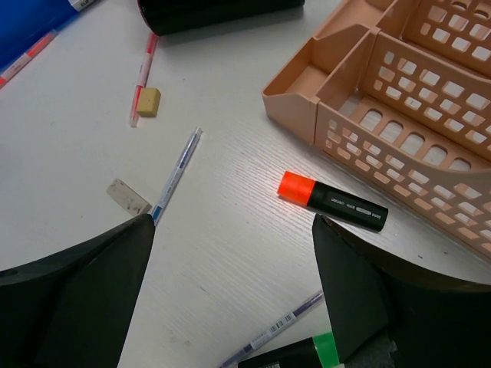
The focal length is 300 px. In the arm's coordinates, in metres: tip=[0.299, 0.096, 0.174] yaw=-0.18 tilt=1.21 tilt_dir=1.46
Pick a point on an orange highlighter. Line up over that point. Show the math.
Orange highlighter: at (331, 202)
Where the gripper would land: (268, 254)
Error right in the picture: about 0.064 m
Error up in the picture: about 0.047 m
Picture right, in the arm's axes = (cos(yaw), sin(yaw)) = (cos(-0.18), sin(-0.18)) = (0.984, -0.179)
Picture up, in the arm's axes = (-sin(yaw), cos(yaw)) = (0.179, 0.984)
Move = error right * picture right + error up * picture up = 0.064 * (0.984, -0.179) + 0.047 * (0.179, 0.984) = (0.071, 0.035) m
Target = tip + move = (0.299, 0.096) + (0.071, 0.035) = (0.370, 0.131) m
Length of the move = sqrt(0.071^2 + 0.035^2) = 0.079 m
Lined up before moving (within 0.02 m)? 0.079 >= 0.02, so no
